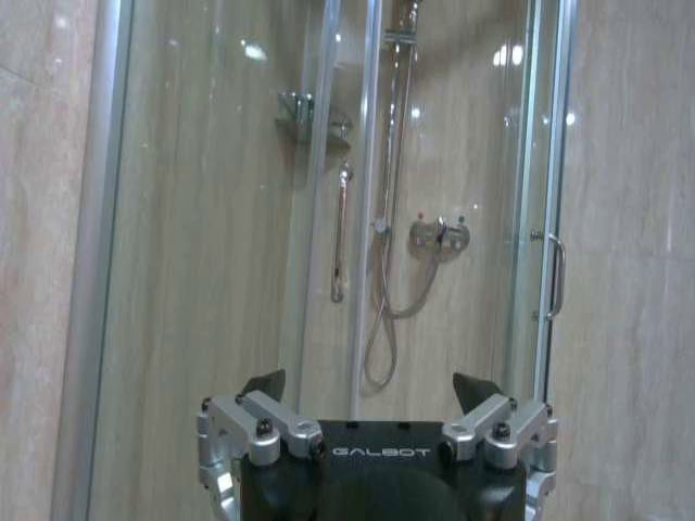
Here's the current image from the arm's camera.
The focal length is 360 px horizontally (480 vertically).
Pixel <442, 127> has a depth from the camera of 1.244 m.
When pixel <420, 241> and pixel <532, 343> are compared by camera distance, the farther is pixel <420, 241>.
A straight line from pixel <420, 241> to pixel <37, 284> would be 1.010 m long.
